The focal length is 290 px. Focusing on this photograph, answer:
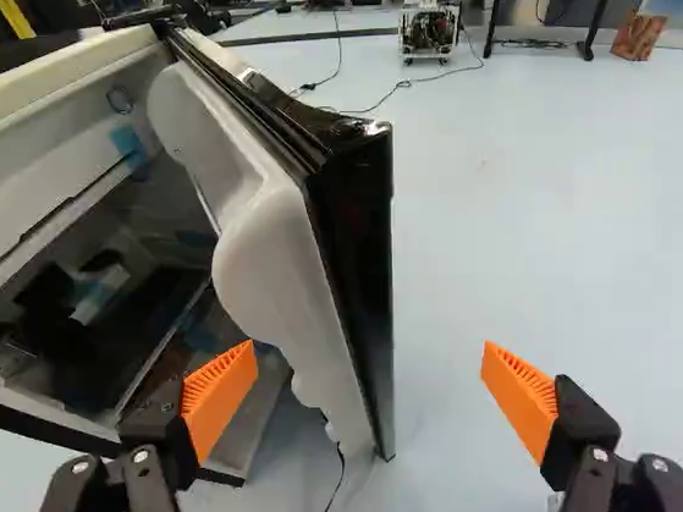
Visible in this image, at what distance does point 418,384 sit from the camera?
0.796 m

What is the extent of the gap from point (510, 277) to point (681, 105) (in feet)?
7.257

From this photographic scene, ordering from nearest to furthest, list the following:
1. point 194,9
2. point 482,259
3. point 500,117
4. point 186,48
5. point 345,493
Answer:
point 186,48 → point 345,493 → point 482,259 → point 500,117 → point 194,9

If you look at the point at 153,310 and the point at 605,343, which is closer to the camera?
the point at 153,310

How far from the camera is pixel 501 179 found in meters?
1.490

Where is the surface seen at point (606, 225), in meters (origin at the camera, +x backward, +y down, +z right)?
(-1.156, -0.135, 1.144)

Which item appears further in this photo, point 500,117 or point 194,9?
point 194,9

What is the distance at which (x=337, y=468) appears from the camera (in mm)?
664

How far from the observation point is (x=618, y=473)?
0.277 feet

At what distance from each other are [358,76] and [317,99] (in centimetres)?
60.0

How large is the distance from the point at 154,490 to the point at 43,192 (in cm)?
44.2

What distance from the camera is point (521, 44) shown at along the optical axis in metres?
3.079

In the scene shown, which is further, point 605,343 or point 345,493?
point 605,343

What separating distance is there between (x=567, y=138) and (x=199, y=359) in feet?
7.137

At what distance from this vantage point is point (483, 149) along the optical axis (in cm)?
170.8

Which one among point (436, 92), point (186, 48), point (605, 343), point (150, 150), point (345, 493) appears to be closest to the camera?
point (186, 48)

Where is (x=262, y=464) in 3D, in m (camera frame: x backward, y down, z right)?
(-0.695, 0.518, -0.197)

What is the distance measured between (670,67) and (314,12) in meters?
5.010

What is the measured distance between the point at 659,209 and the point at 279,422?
5.854ft

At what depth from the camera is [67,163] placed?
41.0cm

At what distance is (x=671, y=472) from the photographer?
0.076 meters

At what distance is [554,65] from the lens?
2560mm

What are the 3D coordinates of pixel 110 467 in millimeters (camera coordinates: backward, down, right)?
(-105, 77, -84)
